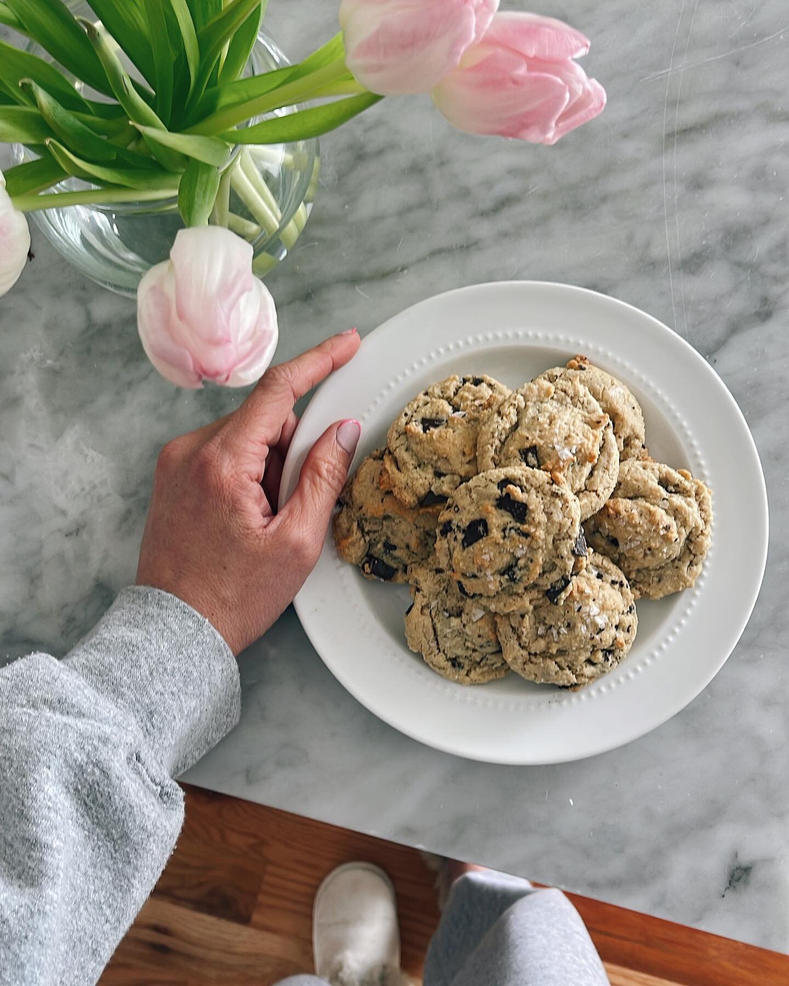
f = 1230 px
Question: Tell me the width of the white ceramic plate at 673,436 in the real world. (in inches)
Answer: Roughly 10.0 in.

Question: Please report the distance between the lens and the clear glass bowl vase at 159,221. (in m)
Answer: Roughly 0.619 m.

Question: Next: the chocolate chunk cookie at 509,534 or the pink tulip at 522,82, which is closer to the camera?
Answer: The pink tulip.

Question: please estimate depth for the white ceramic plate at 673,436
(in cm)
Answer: Roughly 66.0 cm.

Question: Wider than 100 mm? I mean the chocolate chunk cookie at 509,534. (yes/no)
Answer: No.

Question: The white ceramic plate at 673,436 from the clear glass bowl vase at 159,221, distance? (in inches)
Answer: Roughly 11.4 in.

